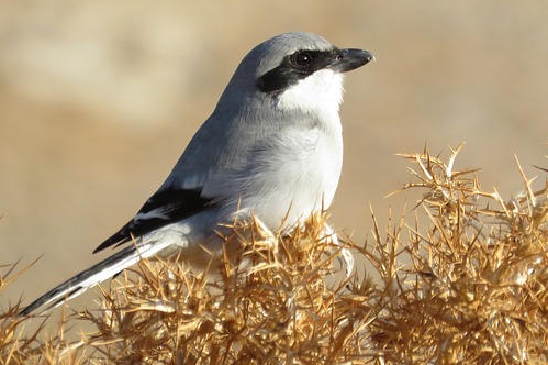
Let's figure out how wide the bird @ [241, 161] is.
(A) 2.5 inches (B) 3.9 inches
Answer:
(A) 2.5 inches
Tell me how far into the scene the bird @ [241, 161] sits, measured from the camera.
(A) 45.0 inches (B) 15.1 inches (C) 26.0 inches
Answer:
(C) 26.0 inches
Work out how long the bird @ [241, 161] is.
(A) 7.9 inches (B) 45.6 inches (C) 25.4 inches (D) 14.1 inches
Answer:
(A) 7.9 inches
